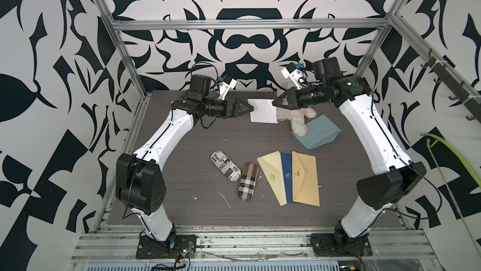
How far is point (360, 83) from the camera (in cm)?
53.6
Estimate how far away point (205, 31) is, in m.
0.987
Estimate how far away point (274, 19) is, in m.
0.936
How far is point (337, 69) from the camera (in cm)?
58.7
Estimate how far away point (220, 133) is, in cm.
105.3
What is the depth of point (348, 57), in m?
1.098
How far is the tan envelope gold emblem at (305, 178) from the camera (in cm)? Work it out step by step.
Actual size ~ 20.6 cm
Edges: (305, 154), (305, 202)
Size in pixels = 202 - 154 = 48 px
Focal length ~ 220 px
Distance = focal length * actual size / size in pixels = 220 * 20.6 / 48 = 94.4 cm
